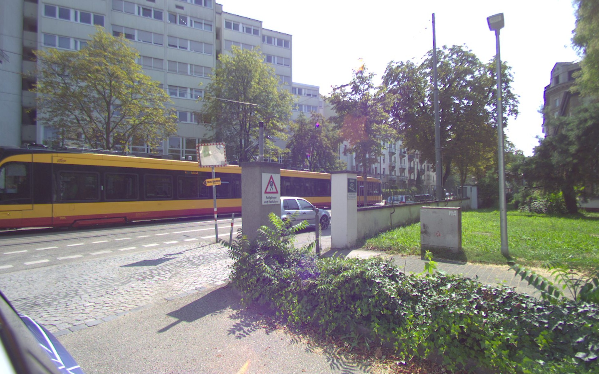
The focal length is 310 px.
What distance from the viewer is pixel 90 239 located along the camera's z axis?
11173 millimetres

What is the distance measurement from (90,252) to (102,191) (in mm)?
6185

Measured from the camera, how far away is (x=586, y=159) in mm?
14126

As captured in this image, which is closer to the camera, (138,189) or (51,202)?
(51,202)

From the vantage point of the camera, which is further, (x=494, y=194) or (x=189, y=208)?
(x=494, y=194)

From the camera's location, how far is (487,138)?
2673 cm

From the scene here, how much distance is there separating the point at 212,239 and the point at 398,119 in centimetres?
2617

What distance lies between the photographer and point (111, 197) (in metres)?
14.3

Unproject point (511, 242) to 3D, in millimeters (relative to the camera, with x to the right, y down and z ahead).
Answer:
(4988, 1272, 7155)

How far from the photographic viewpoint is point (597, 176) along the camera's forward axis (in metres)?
13.8

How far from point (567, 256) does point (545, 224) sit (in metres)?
5.99

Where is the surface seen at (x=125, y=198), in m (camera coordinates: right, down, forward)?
(-9.14, 0.65, 16.78)

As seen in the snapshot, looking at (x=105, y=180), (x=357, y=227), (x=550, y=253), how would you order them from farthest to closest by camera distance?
1. (x=105, y=180)
2. (x=357, y=227)
3. (x=550, y=253)

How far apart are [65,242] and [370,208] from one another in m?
9.88

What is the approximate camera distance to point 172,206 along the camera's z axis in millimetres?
16548

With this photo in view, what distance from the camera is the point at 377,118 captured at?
1734cm

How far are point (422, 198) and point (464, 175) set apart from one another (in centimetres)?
3439

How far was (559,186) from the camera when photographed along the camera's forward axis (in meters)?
15.6

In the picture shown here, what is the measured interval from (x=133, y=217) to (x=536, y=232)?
15.9 metres

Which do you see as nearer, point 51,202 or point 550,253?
point 550,253

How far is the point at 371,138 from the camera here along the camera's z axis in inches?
726

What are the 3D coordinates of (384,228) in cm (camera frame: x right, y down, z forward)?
(271, 125, 942)

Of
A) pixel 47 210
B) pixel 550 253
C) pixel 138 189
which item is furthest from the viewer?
pixel 138 189
